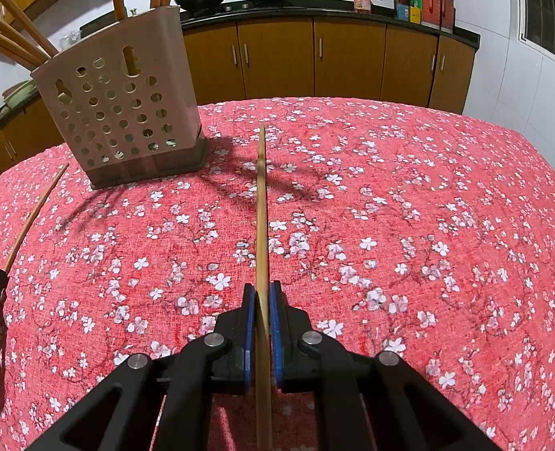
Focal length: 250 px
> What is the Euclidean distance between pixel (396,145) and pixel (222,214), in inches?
approximately 7.5 in
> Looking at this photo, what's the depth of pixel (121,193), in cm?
approximately 19.6 cm
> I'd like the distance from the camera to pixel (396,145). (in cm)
approximately 23.1 cm
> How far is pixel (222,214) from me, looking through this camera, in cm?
approximately 17.2 cm
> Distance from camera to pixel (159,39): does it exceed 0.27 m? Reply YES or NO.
NO
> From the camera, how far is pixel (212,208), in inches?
approximately 6.9 in
